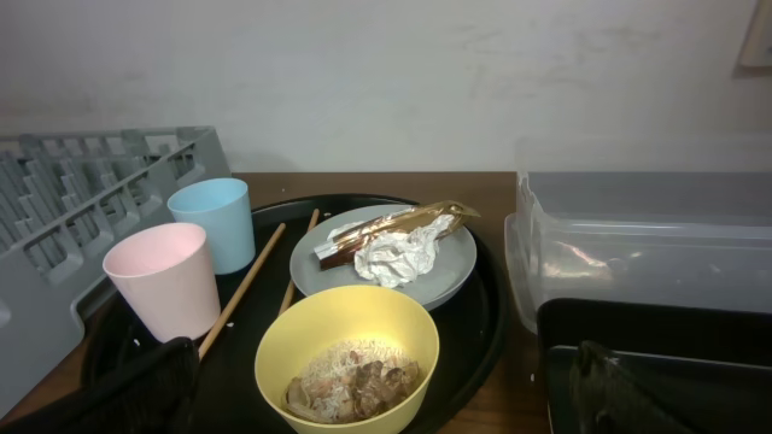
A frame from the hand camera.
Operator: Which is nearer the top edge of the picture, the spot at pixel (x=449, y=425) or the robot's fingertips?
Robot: the robot's fingertips
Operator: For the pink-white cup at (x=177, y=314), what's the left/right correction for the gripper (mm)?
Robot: left: 167
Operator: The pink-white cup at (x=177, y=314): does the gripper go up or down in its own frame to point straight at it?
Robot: down
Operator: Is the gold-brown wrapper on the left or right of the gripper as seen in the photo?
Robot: left
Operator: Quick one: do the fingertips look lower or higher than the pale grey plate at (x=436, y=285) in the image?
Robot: lower
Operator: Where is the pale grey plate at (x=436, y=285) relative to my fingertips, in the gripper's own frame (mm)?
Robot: right: 49, down: 143 and forward: 240
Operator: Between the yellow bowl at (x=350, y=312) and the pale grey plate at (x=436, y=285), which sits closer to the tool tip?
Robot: yellow bowl
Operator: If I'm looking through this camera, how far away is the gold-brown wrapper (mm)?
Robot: 395
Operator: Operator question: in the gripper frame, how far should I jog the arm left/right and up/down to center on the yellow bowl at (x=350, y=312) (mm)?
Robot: left: 26 and down: 126
